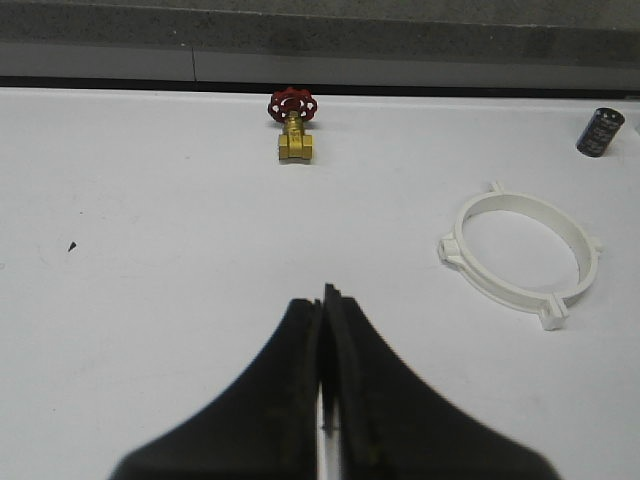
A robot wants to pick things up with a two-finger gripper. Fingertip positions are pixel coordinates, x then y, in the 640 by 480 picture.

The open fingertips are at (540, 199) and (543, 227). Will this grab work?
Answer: Yes

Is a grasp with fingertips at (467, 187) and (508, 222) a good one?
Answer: Yes

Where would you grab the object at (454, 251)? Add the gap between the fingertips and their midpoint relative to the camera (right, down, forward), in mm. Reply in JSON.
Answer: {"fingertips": [[565, 274], [600, 294]], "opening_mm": 30, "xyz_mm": [219, 56, 412]}

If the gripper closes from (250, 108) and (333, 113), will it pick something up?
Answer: Yes

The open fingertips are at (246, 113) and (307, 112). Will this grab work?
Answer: No

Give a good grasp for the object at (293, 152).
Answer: [[264, 119], [323, 113]]

